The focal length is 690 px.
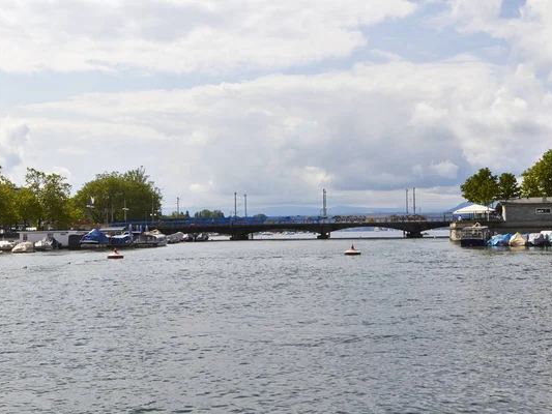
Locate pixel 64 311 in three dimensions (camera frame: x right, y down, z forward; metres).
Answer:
(-15.47, 7.62, 50.12)

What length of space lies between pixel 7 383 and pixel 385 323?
22.3m

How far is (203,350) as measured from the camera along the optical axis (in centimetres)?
3441

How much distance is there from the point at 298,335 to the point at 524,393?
14.8 meters

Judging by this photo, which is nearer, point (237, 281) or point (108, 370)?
point (108, 370)

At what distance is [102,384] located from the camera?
27.9 meters

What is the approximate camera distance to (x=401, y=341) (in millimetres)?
35742

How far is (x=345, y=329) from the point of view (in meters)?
39.7

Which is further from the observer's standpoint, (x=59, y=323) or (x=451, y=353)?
(x=59, y=323)

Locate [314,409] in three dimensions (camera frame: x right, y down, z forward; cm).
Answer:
(134, 707, 2398)

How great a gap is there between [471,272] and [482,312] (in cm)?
3281

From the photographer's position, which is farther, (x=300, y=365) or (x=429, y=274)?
(x=429, y=274)

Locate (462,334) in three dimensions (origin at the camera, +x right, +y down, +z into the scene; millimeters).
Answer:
(10075, 6916, 37178)

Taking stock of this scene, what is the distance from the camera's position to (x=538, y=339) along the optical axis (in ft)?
116

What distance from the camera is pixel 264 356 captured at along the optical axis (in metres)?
32.6

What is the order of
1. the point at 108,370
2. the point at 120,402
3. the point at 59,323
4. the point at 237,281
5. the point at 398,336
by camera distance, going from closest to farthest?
the point at 120,402, the point at 108,370, the point at 398,336, the point at 59,323, the point at 237,281

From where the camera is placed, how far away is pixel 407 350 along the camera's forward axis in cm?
3330

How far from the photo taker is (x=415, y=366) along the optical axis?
29.8m

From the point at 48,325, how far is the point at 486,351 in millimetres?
26474

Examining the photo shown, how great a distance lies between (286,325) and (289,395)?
15.8 metres

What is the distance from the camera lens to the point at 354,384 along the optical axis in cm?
2726

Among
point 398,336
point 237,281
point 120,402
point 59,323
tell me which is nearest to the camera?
point 120,402

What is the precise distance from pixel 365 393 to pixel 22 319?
2874 centimetres
